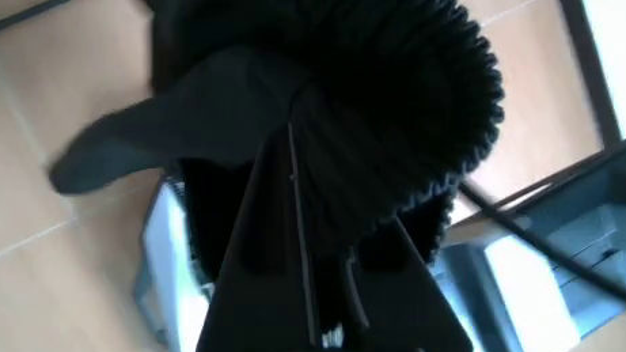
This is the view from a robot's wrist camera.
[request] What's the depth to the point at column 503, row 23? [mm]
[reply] Somewhere near 1465 mm.
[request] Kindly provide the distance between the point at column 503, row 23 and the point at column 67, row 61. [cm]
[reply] About 131.0 cm.
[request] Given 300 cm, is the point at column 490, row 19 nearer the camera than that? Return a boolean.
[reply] true
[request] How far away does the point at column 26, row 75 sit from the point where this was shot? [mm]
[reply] About 1034 mm.
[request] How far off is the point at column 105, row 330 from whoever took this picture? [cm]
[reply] Depth: 115.7 cm.
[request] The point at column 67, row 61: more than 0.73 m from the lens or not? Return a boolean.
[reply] true
